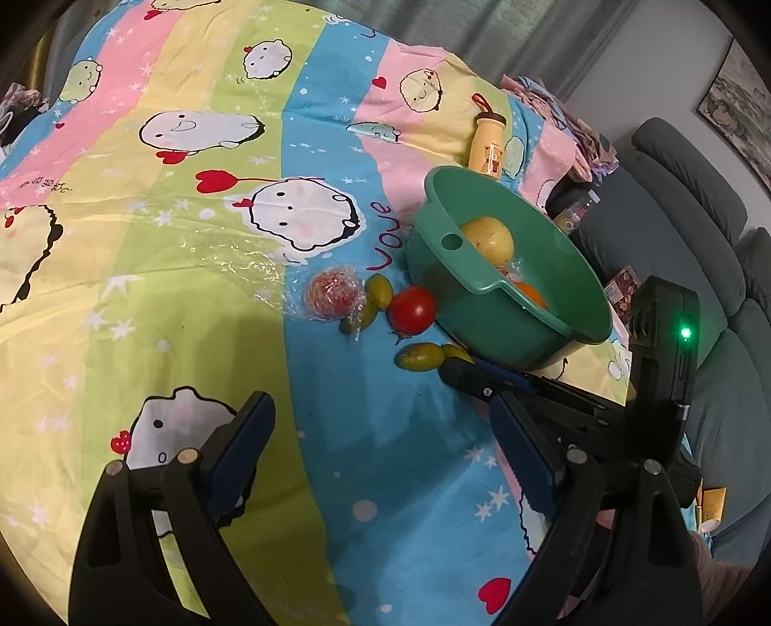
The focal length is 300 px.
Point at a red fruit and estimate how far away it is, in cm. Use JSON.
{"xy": [413, 307], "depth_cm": 18.8}
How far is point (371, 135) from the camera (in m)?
0.45
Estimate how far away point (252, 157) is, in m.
0.25
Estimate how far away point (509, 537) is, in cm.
13.0
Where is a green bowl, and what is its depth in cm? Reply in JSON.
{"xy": [483, 309], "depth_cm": 17.4}
